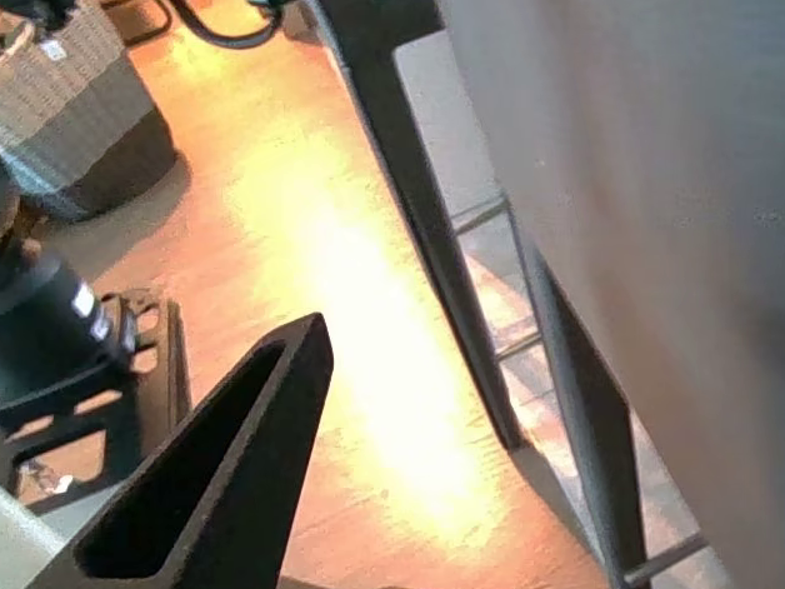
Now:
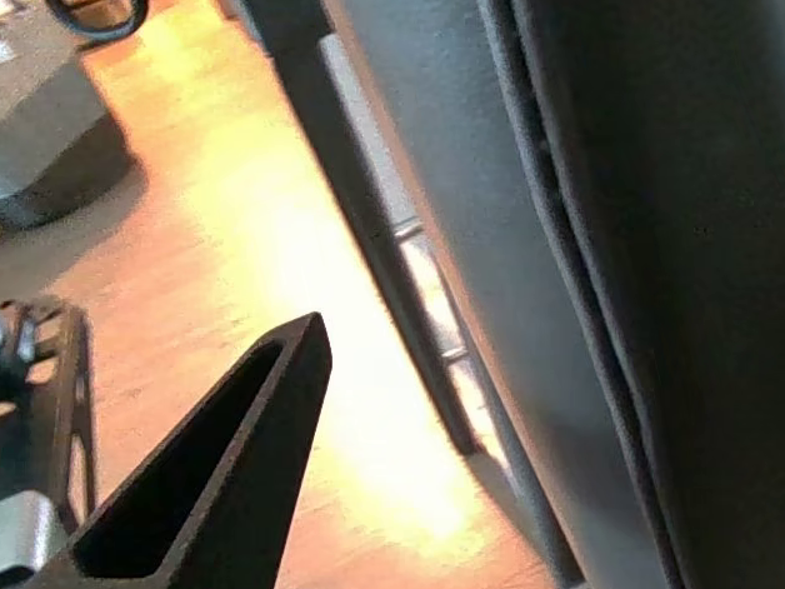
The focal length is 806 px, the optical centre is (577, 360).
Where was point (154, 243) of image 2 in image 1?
[199, 237]
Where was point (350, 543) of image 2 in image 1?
[400, 532]
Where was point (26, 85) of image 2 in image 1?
[78, 83]
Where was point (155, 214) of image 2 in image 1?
[199, 209]
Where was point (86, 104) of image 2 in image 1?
[134, 100]
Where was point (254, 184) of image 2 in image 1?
[296, 181]
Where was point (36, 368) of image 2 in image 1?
[138, 358]
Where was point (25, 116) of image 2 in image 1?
[75, 113]
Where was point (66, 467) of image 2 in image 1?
hidden
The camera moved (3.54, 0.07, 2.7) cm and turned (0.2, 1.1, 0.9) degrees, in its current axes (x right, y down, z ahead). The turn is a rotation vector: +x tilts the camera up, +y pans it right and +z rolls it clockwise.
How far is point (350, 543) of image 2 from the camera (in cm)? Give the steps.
In image 1: (400, 532)
Lens distortion: small
Without the rotation = (400, 532) rotated by (-0.2, -1.1, -0.9) degrees = (386, 539)
Shift in x = 386 − 350 = 36 px
Pixels from centre = 386 − 577 = -191 px
Depth = (focal length × move right − pixels from centre × move ahead) ÷ shift = (806 × 3.54 − (-191) × 2.7) ÷ 36 = (2853.24 − (-515.7)) ÷ 36 = 3368.94 ÷ 36 = 93.6 cm
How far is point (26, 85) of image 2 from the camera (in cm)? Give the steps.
In image 1: (78, 83)
Lens distortion: too large to triangulate
Depth ≈ 166.1 cm
